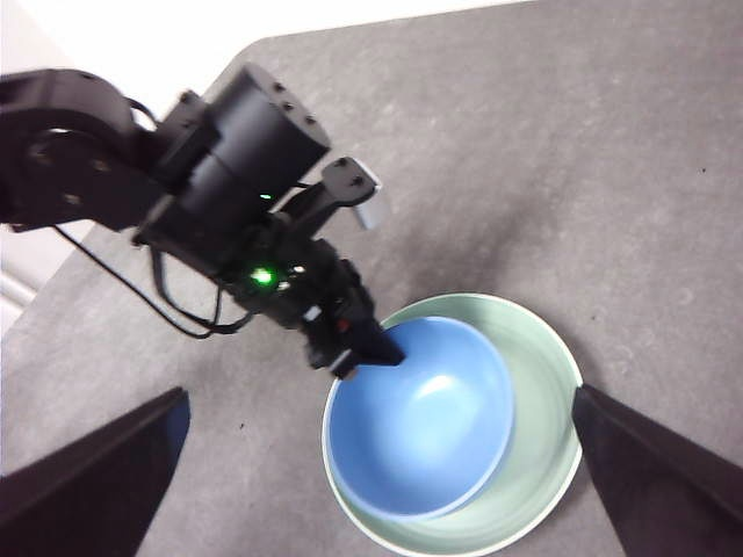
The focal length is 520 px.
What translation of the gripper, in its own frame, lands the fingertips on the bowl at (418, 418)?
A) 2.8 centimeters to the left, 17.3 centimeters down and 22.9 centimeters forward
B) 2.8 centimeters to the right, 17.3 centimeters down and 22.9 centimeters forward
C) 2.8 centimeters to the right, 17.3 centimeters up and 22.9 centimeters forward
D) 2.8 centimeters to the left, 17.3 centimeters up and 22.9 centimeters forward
B
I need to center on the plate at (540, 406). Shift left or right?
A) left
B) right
B
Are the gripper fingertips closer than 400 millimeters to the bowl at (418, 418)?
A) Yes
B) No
A
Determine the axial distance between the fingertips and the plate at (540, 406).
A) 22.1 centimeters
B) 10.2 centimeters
A
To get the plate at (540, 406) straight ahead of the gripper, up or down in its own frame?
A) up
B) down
B
